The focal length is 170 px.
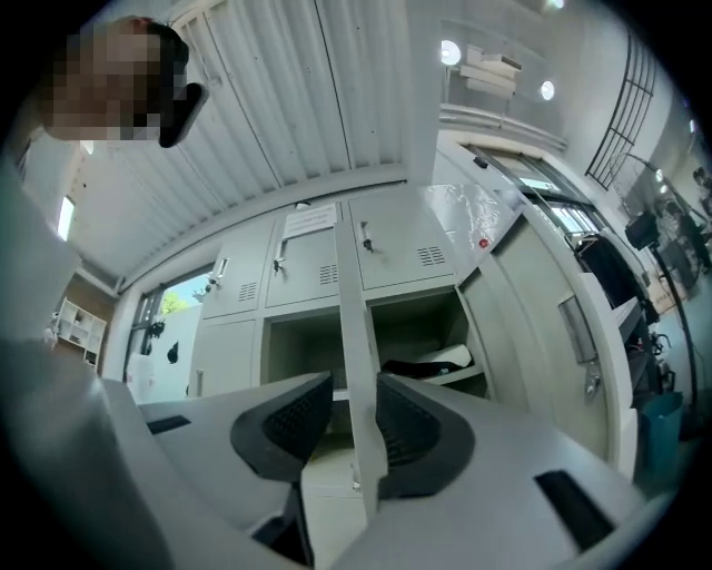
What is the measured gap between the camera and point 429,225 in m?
0.51

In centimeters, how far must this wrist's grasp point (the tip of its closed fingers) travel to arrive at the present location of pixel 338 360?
67.0

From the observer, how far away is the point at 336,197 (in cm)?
148.8

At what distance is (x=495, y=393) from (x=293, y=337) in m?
0.62

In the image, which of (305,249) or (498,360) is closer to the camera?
(498,360)

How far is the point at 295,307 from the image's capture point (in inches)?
17.34

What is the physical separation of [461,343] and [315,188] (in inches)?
64.51

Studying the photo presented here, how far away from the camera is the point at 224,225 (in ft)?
5.05

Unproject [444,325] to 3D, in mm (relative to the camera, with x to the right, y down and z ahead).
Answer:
(345, 147, 607)

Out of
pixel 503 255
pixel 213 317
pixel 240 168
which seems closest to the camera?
pixel 503 255

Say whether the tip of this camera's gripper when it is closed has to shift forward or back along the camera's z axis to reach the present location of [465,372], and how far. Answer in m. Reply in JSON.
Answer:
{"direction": "forward", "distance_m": 0.234}

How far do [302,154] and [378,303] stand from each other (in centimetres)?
162.2

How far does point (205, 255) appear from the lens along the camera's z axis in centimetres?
169.6

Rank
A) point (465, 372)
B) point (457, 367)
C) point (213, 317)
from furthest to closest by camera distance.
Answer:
point (213, 317) → point (457, 367) → point (465, 372)

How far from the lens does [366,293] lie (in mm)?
428

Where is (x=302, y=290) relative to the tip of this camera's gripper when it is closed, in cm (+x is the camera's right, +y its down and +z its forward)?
(-14.8, -4.8, 35.9)

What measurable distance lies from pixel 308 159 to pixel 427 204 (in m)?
1.38

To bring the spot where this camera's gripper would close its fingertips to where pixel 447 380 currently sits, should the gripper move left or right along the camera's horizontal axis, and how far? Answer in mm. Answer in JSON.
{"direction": "right", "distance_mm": 224}

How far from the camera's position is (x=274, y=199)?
1.45 m

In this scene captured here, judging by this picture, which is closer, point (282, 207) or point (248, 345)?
point (248, 345)

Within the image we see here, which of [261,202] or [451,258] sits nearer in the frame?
[451,258]

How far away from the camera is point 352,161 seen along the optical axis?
4.588 ft

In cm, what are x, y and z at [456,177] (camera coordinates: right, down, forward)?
(105.9, -116.9, 143.1)

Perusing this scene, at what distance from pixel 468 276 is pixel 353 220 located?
1.349ft

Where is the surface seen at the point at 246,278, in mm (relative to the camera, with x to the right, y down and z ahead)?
(-385, -32, 526)

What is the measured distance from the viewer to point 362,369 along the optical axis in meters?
0.11

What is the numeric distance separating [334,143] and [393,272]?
150.4 cm
